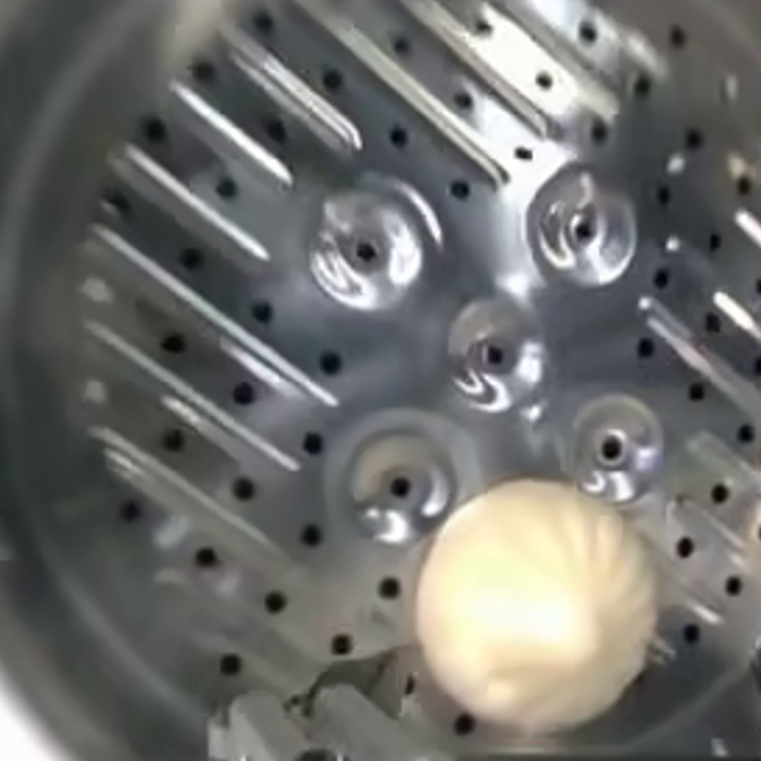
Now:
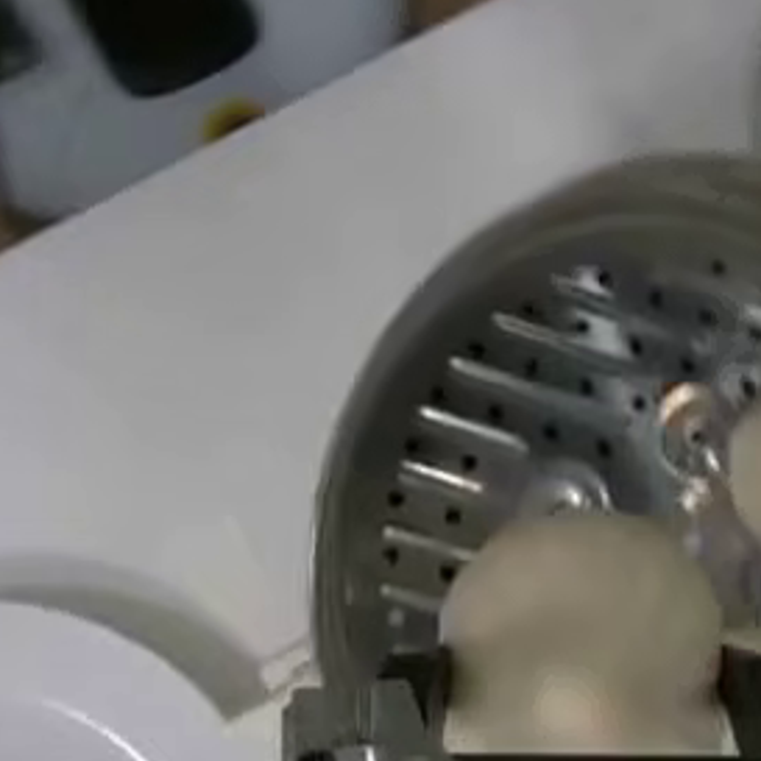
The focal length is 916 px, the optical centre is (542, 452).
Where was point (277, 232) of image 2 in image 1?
out of view
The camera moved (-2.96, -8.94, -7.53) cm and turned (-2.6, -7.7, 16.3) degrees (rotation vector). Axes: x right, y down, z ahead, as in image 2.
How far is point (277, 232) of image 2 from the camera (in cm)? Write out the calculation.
Match in image 1: out of view, so can't triangulate
Depth: about 50.3 cm
